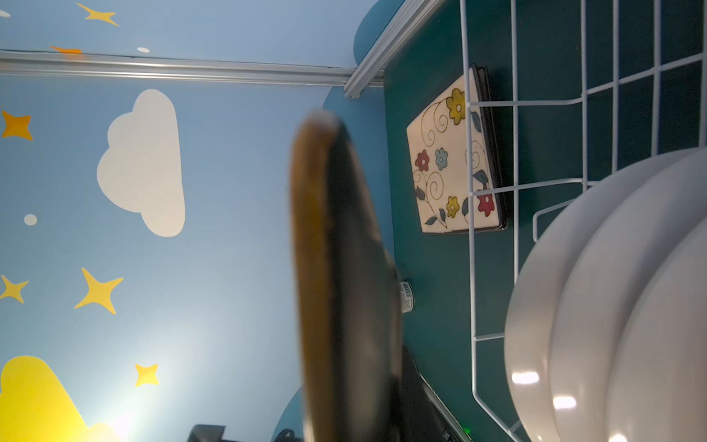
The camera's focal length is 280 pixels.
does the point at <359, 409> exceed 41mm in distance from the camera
Yes
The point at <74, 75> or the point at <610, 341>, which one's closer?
The point at <610, 341>
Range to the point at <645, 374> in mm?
99mm
